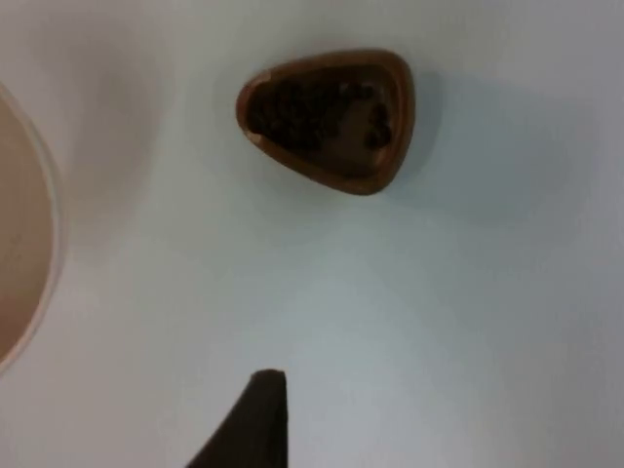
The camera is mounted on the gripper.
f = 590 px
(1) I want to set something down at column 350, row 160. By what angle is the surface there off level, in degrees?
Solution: 19
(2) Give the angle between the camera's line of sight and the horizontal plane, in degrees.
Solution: 84
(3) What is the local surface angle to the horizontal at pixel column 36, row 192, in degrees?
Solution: 1
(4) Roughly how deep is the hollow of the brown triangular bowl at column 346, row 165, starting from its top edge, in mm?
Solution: 17
